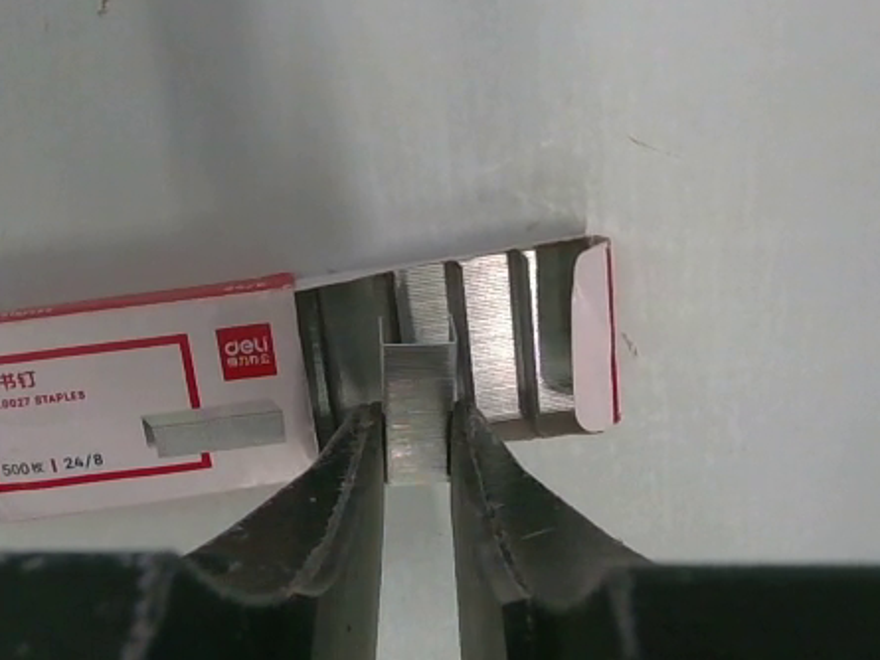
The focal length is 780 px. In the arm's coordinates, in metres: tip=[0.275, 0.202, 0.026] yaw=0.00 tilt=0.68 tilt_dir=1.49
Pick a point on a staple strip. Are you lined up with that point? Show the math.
Staple strip: pixel (418, 378)
Where the gripper would land if it went straight down: (418, 425)
Gap right in the picture ≈ 0.000 m
Gap up in the picture ≈ 0.011 m
Picture right, in the arm's axes = (cos(yaw), sin(yaw)) = (cos(0.00), sin(0.00)) = (1.000, 0.000)
Picture up, in the arm's axes = (-sin(yaw), cos(yaw)) = (0.000, 1.000)
Move = gap right × picture right + gap up × picture up = 0.000 × (1.000, 0.000) + 0.011 × (0.000, 1.000) = (0.000, 0.011) m
Goal = tip + move = (0.275, 0.202) + (0.000, 0.011) = (0.275, 0.213) m
Length of the move = √(0.000² + 0.011²) = 0.011 m
Lined up (within 0.02 m)? 0.011 < 0.02, so yes
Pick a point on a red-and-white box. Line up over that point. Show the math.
Red-and-white box: pixel (99, 412)
Where the gripper would land if it went straight down: (418, 425)
Gap right in the picture ≈ -0.059 m
Gap up in the picture ≈ 0.005 m
Picture right, in the arm's axes = (cos(yaw), sin(yaw)) = (cos(0.00), sin(0.00)) = (1.000, 0.000)
Picture up, in the arm's axes = (-sin(yaw), cos(yaw)) = (0.000, 1.000)
Move = gap right × picture right + gap up × picture up = -0.059 × (1.000, 0.000) + 0.005 × (0.000, 1.000) = (-0.059, 0.005) m
Goal = tip + move = (0.275, 0.202) + (-0.059, 0.005) = (0.216, 0.207) m
Length of the move = √((-0.059)² + 0.005²) = 0.059 m
Lined up before the move (within 0.02 m)? 0.059 ≥ 0.02, so no
